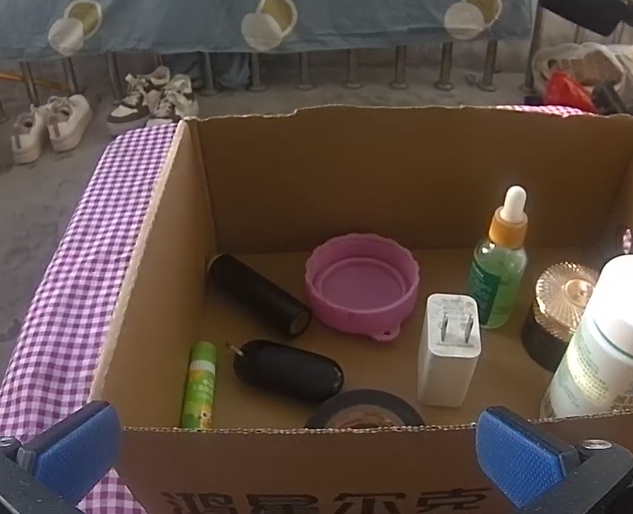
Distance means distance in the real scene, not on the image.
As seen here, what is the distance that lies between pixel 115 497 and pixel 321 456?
13.8 centimetres

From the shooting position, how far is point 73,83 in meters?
1.514

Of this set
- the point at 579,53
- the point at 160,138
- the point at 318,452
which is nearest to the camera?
the point at 318,452

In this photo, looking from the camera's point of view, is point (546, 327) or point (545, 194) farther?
point (545, 194)

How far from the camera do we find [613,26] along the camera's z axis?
1002 millimetres

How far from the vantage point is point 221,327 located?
329mm

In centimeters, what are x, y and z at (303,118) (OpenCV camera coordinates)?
(-0.7, -8.0, 31.8)

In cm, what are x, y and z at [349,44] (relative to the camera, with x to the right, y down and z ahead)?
(9.5, -59.1, 147.0)

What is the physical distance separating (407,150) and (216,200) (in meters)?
0.124

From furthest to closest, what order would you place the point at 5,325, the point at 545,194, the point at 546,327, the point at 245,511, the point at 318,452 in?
the point at 5,325
the point at 545,194
the point at 546,327
the point at 245,511
the point at 318,452

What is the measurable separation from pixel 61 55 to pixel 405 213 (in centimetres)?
142.7

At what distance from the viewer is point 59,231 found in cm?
113.1

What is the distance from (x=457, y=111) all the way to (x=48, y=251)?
101.1 centimetres

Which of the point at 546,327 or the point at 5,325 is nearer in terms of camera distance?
the point at 546,327

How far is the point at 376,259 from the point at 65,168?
3.952ft

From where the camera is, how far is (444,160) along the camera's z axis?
1.096ft

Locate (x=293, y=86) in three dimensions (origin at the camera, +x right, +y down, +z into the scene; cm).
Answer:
(-6.6, -50.3, 159.3)

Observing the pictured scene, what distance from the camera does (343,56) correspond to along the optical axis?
1.549 metres

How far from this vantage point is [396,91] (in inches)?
61.72

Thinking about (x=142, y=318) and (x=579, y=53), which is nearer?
(x=142, y=318)

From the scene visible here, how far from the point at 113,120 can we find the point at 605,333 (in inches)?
55.54

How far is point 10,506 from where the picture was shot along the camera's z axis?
0.067 m

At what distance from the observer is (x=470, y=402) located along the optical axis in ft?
0.945
